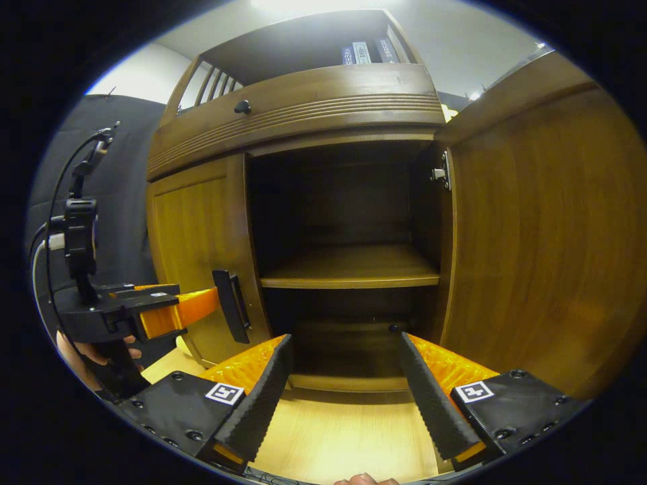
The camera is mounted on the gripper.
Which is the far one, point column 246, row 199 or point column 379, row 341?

Point column 379, row 341

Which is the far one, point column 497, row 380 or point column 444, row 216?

Point column 444, row 216

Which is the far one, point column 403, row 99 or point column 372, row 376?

Point column 372, row 376

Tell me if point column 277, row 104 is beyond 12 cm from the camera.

Yes

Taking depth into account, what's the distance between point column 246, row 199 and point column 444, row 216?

27.5 cm

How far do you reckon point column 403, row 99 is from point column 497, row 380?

33.3 cm

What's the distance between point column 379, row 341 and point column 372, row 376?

14.5 cm

